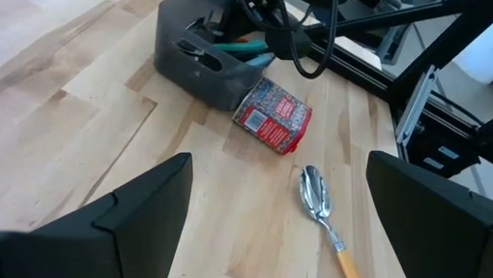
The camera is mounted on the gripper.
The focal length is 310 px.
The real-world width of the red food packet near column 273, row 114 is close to 81 mm.
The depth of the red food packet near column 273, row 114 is 365 mm.
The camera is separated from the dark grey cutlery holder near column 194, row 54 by 344 mm.
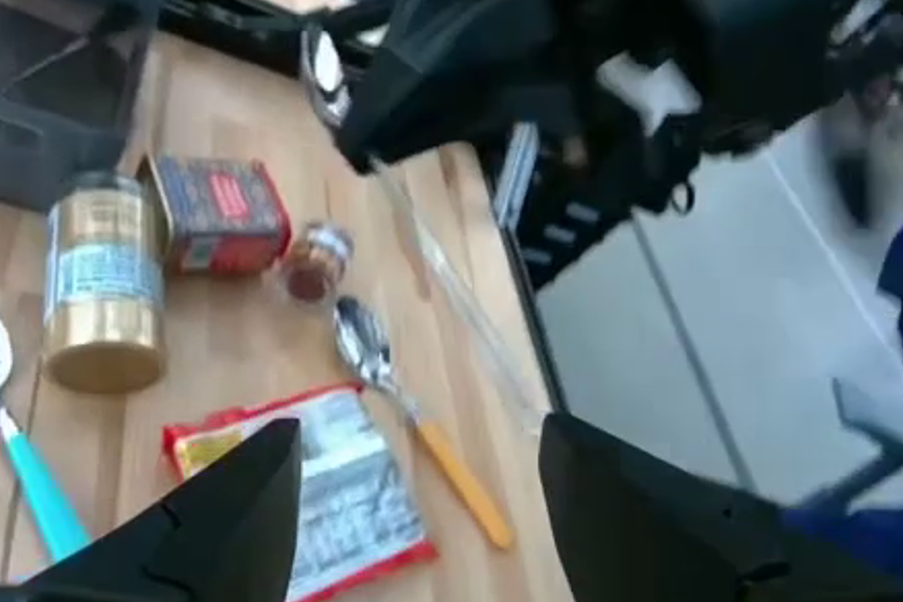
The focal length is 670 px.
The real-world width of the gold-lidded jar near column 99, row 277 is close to 56 mm.
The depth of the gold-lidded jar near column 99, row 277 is 324 mm.
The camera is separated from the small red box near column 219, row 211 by 402 mm.
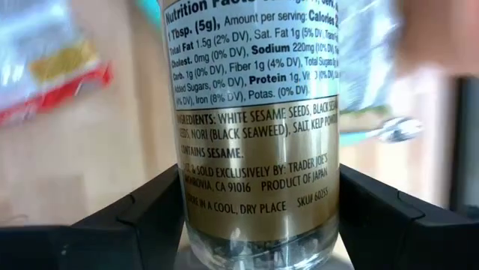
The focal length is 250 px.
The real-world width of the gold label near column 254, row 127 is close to 52 mm.
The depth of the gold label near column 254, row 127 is 66 mm.
